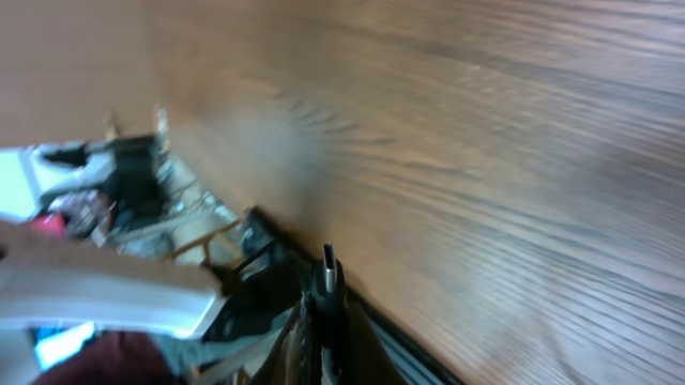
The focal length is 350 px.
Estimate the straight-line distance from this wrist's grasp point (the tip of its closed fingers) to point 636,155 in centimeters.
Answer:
21.3

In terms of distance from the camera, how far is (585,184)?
8.84 inches

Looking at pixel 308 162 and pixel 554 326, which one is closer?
pixel 554 326

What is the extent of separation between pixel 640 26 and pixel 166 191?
142.42 inches

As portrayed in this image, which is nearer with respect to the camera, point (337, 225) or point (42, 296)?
point (42, 296)

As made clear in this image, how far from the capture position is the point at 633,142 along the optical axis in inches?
7.94

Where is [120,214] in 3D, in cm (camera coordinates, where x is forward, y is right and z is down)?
(309.7, -196.9, 21.0)

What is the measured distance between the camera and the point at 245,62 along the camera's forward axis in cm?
48.6

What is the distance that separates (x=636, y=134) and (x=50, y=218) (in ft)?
9.53

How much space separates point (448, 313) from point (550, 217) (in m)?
0.14

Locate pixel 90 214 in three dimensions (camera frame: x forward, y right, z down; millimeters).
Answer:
(2712, -1963, 184)

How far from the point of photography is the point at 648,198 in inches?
8.00

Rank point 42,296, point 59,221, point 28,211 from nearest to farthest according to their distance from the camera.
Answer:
1. point 42,296
2. point 59,221
3. point 28,211

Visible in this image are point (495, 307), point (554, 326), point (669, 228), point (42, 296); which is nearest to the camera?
point (669, 228)

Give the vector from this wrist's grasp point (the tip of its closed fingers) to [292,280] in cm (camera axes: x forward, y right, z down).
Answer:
(35.0, -5.9, 8.0)

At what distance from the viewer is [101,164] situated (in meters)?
3.14

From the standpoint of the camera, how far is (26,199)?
2.79m

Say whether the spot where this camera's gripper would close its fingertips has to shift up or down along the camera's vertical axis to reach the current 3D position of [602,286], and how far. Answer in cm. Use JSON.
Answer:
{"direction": "down", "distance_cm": 3.0}

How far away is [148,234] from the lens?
2942 mm

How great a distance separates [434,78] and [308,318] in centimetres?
25.3

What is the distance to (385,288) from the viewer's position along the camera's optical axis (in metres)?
0.39

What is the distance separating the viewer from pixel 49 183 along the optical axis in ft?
9.51

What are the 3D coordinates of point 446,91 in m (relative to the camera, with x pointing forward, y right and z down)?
(0.279, 0.087, -0.080)

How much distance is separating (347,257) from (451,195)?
17.4 cm

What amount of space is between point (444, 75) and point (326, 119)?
5.98 inches

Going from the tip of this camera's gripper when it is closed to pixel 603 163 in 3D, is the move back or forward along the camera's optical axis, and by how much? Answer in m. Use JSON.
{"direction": "forward", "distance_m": 0.120}

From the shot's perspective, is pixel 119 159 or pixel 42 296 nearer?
pixel 42 296
